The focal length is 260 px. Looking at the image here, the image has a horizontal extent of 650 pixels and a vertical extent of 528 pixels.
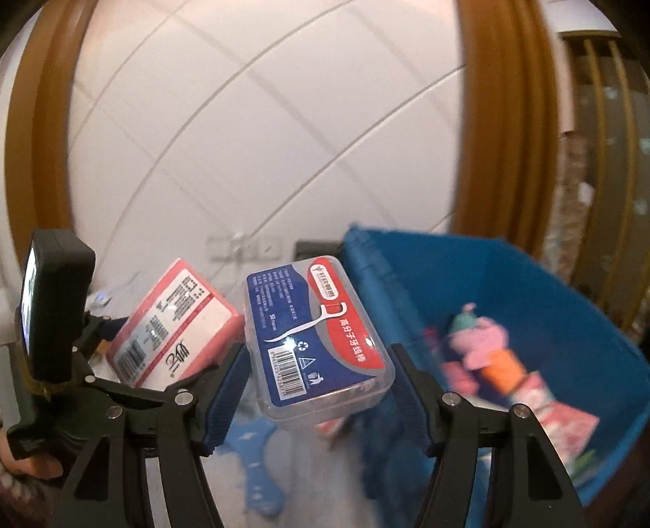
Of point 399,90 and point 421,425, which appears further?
point 399,90

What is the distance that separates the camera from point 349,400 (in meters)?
0.093

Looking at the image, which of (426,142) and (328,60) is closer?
(328,60)

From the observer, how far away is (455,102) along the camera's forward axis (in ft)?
2.345

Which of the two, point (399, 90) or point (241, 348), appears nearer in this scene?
point (241, 348)

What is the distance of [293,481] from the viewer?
11.69 inches

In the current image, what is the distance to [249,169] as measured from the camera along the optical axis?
71.8 cm

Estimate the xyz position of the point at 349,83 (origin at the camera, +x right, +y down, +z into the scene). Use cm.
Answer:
(8.0, -56.6, 66.7)

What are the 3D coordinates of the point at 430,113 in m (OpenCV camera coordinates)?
(0.361, -0.518, 0.727)

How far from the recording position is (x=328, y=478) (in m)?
0.305

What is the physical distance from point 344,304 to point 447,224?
34.86 inches

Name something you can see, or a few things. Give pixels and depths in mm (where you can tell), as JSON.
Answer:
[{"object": "clear floss-pick box", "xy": [319, 332]}, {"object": "blue bin", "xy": [532, 295], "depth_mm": 414}]

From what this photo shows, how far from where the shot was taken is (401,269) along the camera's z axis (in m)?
0.535

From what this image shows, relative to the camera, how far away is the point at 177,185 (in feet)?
2.276

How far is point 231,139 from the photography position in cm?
67.8

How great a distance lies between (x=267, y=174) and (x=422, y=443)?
0.771 m

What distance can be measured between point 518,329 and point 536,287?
0.332ft

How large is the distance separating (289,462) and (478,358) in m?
0.376
